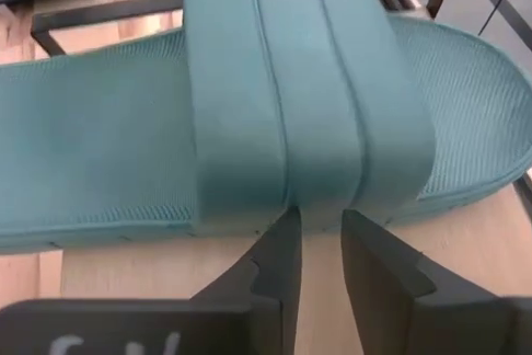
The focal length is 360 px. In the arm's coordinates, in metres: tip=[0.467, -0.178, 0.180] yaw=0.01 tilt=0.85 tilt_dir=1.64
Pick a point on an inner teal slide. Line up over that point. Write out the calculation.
Inner teal slide: at (317, 103)
Going straight down, the gripper lands at: (325, 227)
Offset right in the image ≈ -0.002 m
Offset up in the image ≈ 0.030 m
Image right, in the arm's axes = (cos(yaw), sin(yaw)) = (cos(0.01), sin(0.01)) = (1.000, 0.010)
Image up, in the arm's axes = (-sin(yaw), cos(yaw)) = (-0.010, 1.000)
Move = offset right · image right + offset up · image up = -0.002 · (1.000, 0.010) + 0.030 · (-0.010, 1.000) = (-0.002, 0.030) m
New position = tip + move = (0.467, -0.178) + (-0.002, 0.030) = (0.465, -0.148) m
Length of the move = √((-0.002)² + 0.030²) = 0.030 m
Lined up before the move (within 0.02 m)? 0.030 ≥ 0.02, so no
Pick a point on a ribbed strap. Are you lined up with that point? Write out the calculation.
Ribbed strap: at (314, 140)
Going straight down, the gripper lands at: (325, 227)
Offset right in the image ≈ -0.004 m
Offset up in the image ≈ 0.018 m
Image right, in the arm's axes = (cos(yaw), sin(yaw)) = (cos(0.01), sin(0.01)) = (1.000, 0.010)
Image up, in the arm's axes = (-sin(yaw), cos(yaw)) = (-0.010, 1.000)
Move = offset right · image right + offset up · image up = -0.004 · (1.000, 0.010) + 0.018 · (-0.010, 1.000) = (-0.004, 0.018) m
New position = tip + move = (0.467, -0.178) + (-0.004, 0.018) = (0.463, -0.160) m
Length of the move = √((-0.004)² + 0.018²) = 0.018 m
Lined up (within 0.02 m)? 0.018 < 0.02, so yes
